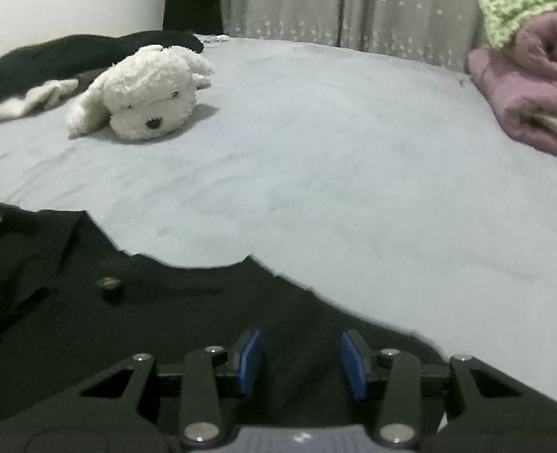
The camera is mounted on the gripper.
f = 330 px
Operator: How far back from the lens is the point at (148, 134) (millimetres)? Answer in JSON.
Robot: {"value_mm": 410}
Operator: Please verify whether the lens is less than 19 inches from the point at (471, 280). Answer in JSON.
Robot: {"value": true}
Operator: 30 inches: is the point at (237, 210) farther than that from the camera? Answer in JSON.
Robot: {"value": false}
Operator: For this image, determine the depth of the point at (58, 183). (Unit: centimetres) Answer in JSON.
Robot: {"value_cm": 33.2}
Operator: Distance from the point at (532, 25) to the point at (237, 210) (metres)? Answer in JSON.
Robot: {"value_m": 0.654}
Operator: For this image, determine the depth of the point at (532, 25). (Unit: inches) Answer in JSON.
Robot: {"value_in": 16.3}
